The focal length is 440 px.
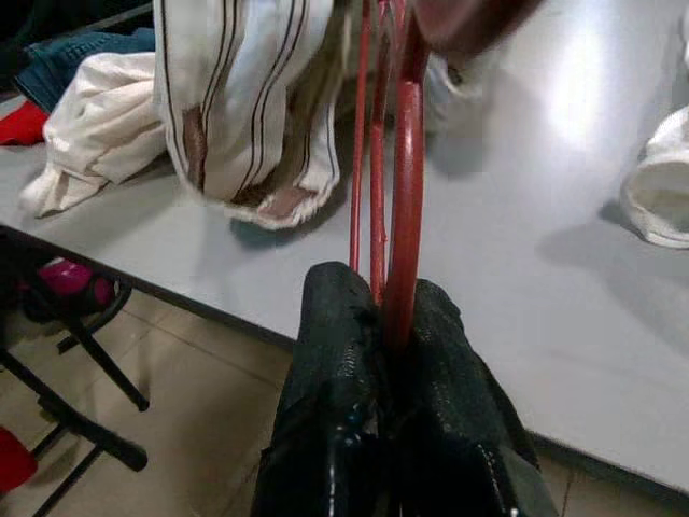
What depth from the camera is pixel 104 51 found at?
1.542ft

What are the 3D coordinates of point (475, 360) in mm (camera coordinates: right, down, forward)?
(19, 16, 66)

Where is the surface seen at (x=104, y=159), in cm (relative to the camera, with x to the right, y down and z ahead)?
(-22.2, -8.7, 38.7)

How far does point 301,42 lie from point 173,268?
0.538ft

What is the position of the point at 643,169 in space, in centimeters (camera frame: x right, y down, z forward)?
(14.6, -4.3, 21.4)

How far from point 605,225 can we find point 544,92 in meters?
0.190

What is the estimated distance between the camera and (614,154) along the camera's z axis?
0.964ft

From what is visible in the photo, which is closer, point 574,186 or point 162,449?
point 574,186

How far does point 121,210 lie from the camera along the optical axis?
362 mm

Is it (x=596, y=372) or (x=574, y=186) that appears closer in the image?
(x=596, y=372)

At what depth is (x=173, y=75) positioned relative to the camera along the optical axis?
210 millimetres

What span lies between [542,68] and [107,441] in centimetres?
104.1

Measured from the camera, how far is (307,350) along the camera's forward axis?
6.5 cm

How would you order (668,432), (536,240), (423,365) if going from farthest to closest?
(536,240), (668,432), (423,365)

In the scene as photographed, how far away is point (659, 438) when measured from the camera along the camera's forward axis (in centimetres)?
16.3

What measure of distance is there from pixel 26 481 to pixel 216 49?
111.4 centimetres

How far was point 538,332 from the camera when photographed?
0.669 ft

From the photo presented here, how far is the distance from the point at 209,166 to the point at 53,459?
1.028 metres

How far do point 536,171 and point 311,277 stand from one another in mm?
255

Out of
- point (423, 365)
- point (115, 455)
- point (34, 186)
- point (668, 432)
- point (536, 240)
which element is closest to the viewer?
point (423, 365)

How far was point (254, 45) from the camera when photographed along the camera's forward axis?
220 mm

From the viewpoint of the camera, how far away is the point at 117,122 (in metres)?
0.387
